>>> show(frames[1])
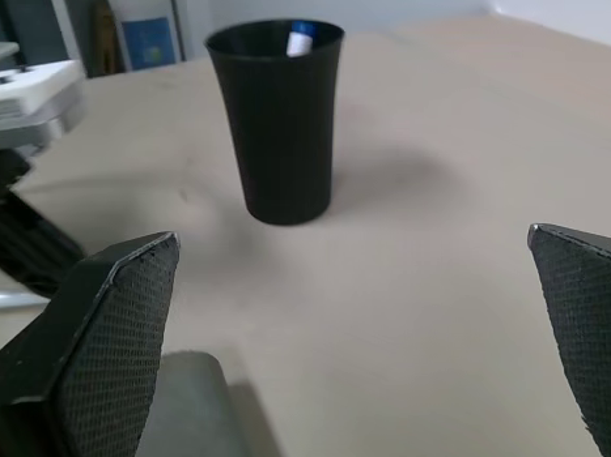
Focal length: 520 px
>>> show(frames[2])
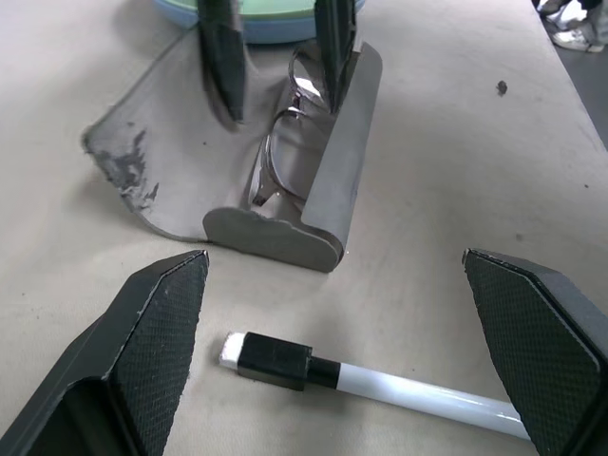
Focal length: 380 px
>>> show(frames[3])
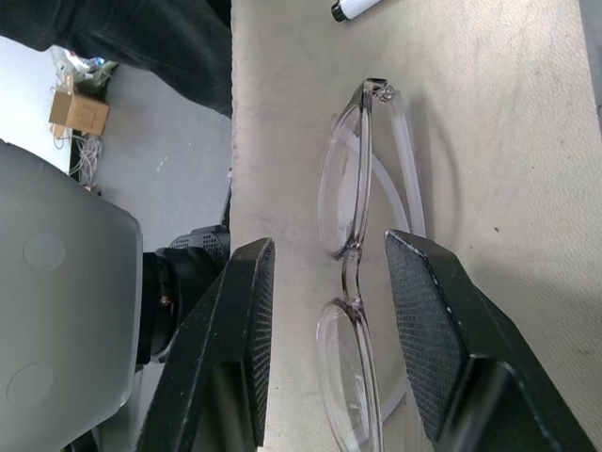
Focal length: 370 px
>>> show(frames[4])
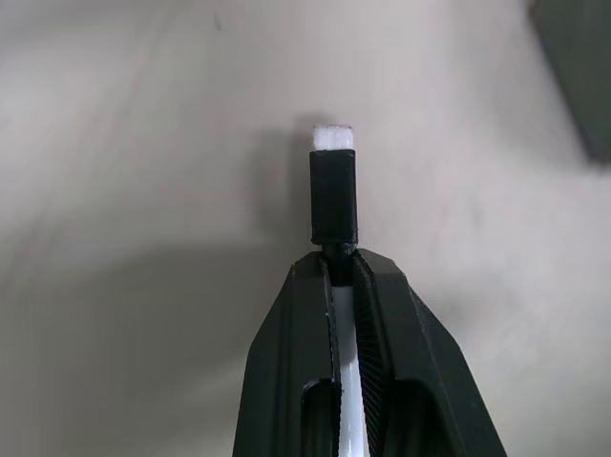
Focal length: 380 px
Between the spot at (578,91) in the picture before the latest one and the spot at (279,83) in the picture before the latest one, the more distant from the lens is the spot at (279,83) in the picture before the latest one.
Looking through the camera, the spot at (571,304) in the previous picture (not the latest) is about 8.2cm away.
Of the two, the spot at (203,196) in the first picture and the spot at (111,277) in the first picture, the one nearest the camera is the spot at (111,277) in the first picture.
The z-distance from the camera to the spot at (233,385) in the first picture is 23.8cm.
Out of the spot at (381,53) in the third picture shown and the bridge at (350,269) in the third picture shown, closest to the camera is the bridge at (350,269) in the third picture shown.
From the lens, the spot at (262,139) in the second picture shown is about 20.0cm away.
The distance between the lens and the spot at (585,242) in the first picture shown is 8.4cm.
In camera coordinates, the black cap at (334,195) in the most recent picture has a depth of 9.4cm.
